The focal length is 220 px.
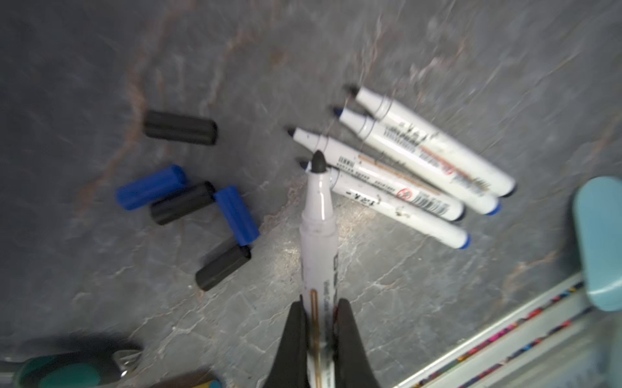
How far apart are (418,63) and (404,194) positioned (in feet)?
0.246

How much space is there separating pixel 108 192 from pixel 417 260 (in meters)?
0.208

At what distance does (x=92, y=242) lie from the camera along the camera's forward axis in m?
0.137

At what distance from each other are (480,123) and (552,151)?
6.1 cm

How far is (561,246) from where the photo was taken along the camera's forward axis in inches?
6.77

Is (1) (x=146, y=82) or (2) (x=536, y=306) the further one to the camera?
(2) (x=536, y=306)

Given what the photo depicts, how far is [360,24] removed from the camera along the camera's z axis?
0.125 m

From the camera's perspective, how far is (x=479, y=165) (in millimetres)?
138

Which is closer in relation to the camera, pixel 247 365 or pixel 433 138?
pixel 433 138

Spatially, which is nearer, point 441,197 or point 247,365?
point 441,197

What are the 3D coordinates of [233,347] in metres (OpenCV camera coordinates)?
(-0.061, 0.109, 0.163)

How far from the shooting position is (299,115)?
133mm

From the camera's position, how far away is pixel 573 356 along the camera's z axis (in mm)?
199

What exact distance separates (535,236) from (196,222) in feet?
0.811

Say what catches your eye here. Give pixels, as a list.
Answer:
- white pen [318, 235]

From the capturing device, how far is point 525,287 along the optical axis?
0.177m

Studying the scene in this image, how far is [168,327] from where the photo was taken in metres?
0.154

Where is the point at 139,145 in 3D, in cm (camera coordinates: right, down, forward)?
(-10.3, -2.5, 12.8)
